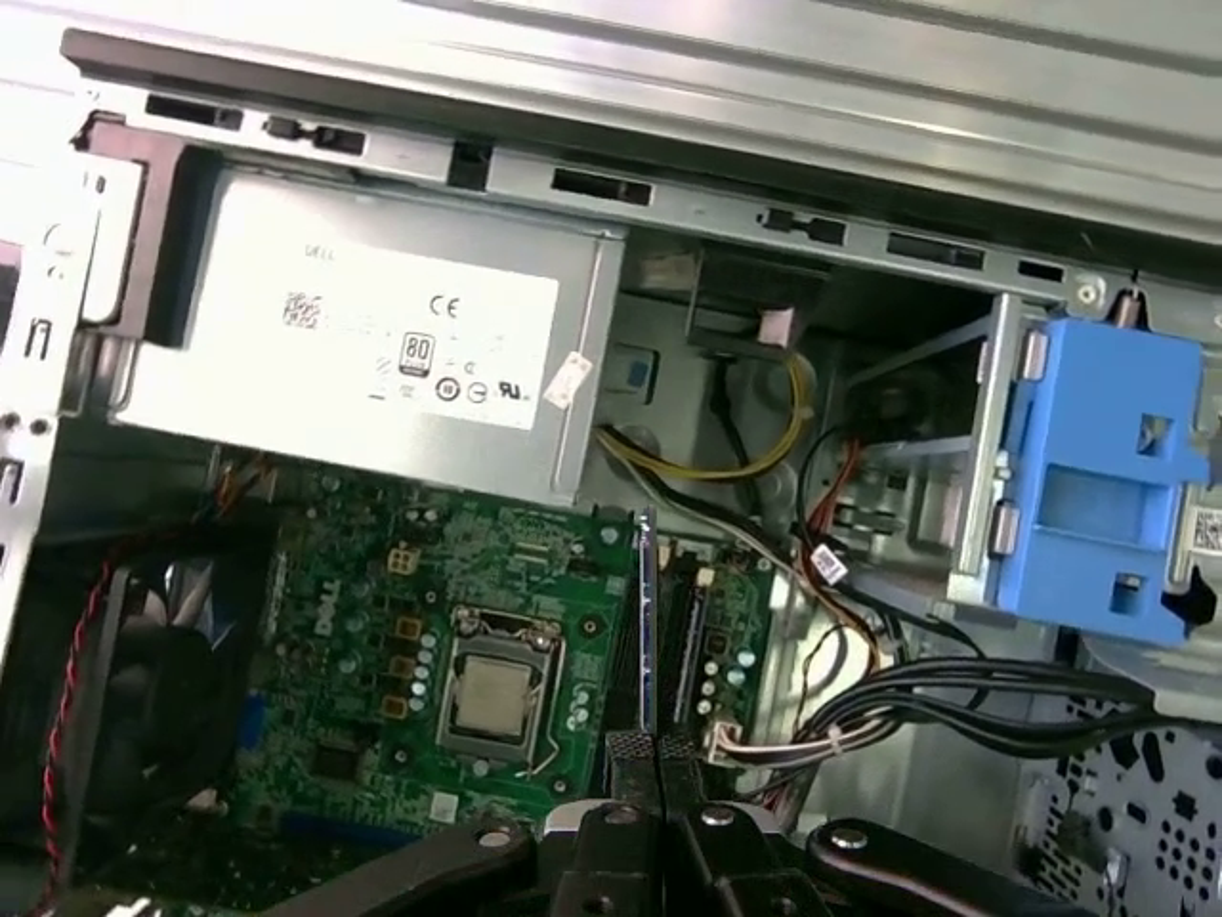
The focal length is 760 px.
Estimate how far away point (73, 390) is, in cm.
20.2
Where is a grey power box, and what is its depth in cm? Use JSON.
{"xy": [409, 335], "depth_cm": 21.1}
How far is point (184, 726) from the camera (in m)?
0.259
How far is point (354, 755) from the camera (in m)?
0.345
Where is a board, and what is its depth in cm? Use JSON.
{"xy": [417, 600], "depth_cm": 35.0}
